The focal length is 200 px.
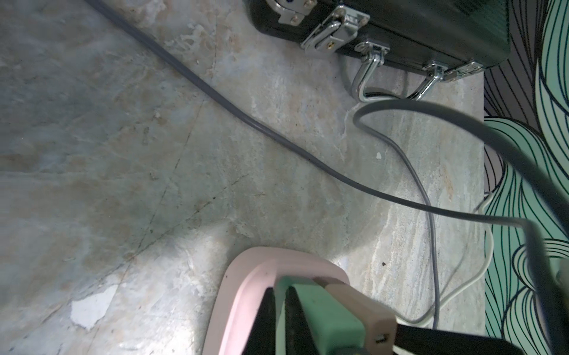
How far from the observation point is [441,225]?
292 millimetres

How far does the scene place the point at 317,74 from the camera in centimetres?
17.0

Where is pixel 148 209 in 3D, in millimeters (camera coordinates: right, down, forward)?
(-75, 15, 113)

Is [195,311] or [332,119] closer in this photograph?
[195,311]

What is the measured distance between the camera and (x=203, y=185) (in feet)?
0.42

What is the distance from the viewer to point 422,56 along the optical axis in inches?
6.69

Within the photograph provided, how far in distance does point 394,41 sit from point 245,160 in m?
0.14

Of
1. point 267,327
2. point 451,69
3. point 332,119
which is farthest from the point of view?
point 451,69

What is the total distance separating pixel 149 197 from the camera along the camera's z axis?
0.11 meters

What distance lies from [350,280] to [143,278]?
174mm

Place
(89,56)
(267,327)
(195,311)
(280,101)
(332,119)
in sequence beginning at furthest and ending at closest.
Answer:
(332,119)
(280,101)
(195,311)
(89,56)
(267,327)

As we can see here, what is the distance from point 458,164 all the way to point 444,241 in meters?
0.12

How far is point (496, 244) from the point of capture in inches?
16.43

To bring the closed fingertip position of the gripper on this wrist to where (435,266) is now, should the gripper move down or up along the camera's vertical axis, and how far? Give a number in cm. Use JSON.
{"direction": "down", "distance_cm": 6.3}

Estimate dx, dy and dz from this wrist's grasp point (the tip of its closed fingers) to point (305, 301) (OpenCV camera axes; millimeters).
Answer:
(11, 1, -5)

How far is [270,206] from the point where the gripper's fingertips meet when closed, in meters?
0.06

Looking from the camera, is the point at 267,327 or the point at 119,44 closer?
the point at 267,327

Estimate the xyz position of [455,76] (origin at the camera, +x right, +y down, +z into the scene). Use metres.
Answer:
(0.190, -0.107, 0.217)

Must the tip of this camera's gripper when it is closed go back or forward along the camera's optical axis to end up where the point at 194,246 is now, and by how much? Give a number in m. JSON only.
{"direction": "forward", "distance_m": 0.031}

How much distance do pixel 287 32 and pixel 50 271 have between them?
178 millimetres

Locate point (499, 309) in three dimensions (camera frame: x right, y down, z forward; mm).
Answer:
(469, 256, 424)

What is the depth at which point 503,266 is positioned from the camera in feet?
1.35

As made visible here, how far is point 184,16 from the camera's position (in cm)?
12.0

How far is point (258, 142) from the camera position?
0.14m

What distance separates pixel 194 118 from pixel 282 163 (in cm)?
6.8

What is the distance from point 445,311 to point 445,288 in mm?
36

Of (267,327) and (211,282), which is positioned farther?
(211,282)
